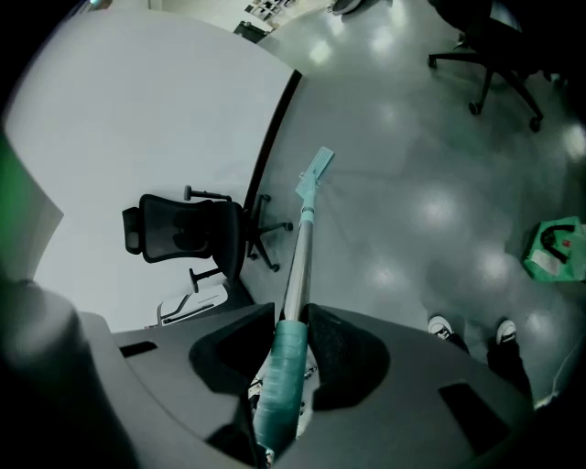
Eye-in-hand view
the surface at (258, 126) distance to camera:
100 cm
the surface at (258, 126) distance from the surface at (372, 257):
132 cm
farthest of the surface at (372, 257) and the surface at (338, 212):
the surface at (338, 212)
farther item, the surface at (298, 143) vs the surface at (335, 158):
the surface at (298, 143)
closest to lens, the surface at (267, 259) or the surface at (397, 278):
the surface at (397, 278)
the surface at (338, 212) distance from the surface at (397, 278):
48 cm
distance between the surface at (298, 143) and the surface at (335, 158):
39 cm
